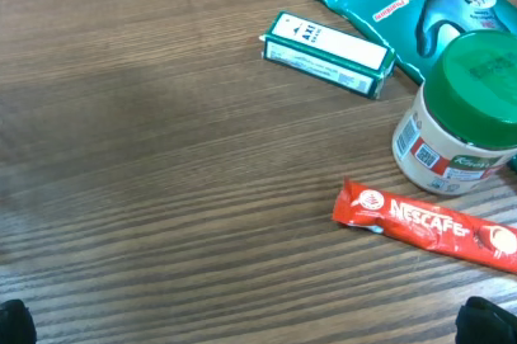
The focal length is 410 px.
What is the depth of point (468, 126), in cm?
21.3
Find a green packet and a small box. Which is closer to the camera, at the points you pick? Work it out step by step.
Green packet: pixel (412, 1), depth: about 34.1 cm
Small box: pixel (310, 47), depth: about 30.0 cm
Depths: 30.0 < 34.1
Answer: small box
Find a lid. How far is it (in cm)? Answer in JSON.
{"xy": [496, 85], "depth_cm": 21.1}
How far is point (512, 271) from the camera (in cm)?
24.2
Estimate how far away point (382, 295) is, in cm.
23.9
